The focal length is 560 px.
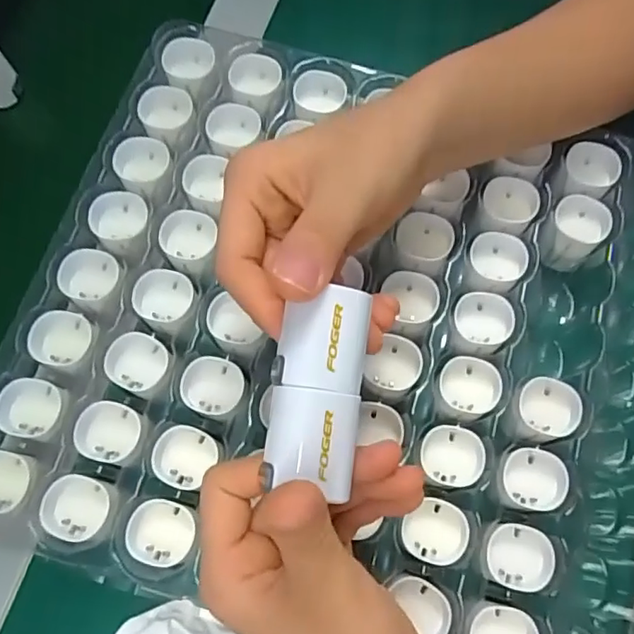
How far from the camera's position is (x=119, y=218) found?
1.057 ft

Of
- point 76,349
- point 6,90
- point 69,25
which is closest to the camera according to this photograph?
point 76,349

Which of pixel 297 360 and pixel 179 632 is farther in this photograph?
pixel 179 632

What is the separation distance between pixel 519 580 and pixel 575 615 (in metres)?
0.052

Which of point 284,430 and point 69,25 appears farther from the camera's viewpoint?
point 69,25

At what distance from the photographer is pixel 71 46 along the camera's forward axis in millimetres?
655

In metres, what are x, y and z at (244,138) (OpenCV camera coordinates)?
(-0.042, -0.104, 0.342)

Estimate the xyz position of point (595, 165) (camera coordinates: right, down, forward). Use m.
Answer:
(0.162, -0.087, 0.327)

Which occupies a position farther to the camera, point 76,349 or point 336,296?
point 76,349

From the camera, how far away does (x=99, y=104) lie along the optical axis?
2.345ft

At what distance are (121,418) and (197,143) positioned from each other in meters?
0.158

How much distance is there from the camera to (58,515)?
26.6cm

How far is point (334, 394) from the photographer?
0.184 m

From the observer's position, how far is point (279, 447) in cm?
18.3

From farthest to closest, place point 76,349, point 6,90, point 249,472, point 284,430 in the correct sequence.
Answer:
point 6,90 → point 76,349 → point 249,472 → point 284,430

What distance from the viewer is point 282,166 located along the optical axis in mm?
215

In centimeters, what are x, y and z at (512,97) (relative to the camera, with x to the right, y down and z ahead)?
(9.2, -10.1, 26.5)

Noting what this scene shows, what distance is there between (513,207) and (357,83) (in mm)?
117

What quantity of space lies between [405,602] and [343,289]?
158 mm

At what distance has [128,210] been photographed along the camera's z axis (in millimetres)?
322

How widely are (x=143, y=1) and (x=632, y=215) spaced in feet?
1.626

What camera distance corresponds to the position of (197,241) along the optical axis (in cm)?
32.0
